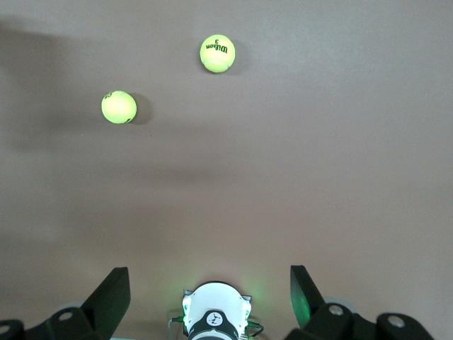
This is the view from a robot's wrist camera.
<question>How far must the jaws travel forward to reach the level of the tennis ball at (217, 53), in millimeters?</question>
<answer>The tennis ball at (217, 53): 374 millimeters.</answer>
